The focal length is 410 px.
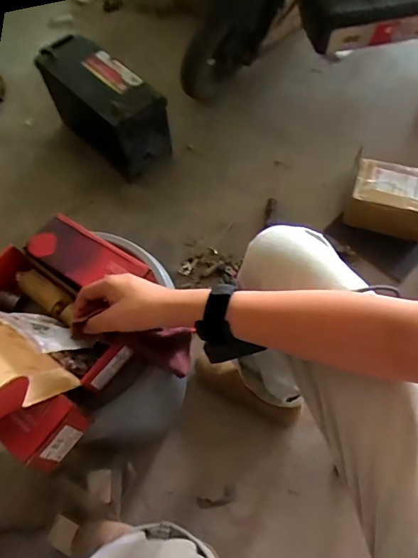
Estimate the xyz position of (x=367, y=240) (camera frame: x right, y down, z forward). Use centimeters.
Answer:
(41.8, -10.2, 108.7)

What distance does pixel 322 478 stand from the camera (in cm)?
78.8

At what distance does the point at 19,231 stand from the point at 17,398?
0.91 m

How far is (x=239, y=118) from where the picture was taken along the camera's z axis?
1237 millimetres

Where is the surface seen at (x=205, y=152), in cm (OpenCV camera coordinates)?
(-0.9, -36.8, 120.2)

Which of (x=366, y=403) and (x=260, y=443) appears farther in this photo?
(x=260, y=443)

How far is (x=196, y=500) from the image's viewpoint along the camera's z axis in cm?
79.8

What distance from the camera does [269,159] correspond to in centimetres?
125.5

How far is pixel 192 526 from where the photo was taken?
0.78 meters

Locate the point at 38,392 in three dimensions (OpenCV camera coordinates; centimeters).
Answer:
(-18.1, 12.0, 43.7)

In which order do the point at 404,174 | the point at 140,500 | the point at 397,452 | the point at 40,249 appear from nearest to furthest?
1. the point at 397,452
2. the point at 40,249
3. the point at 140,500
4. the point at 404,174

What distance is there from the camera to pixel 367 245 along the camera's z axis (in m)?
1.10

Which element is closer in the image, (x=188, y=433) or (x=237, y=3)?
(x=188, y=433)

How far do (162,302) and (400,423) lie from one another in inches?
10.28

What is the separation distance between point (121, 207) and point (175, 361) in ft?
2.21

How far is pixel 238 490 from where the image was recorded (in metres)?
0.80

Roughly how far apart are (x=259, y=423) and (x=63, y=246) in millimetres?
527

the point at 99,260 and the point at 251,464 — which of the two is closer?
the point at 99,260

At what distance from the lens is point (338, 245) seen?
1.05 meters

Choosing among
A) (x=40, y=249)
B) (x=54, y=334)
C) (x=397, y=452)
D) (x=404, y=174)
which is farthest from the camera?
(x=404, y=174)

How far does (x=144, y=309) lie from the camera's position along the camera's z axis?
1.369 feet

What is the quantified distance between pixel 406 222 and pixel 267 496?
2.276 feet

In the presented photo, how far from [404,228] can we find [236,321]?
30.87 inches
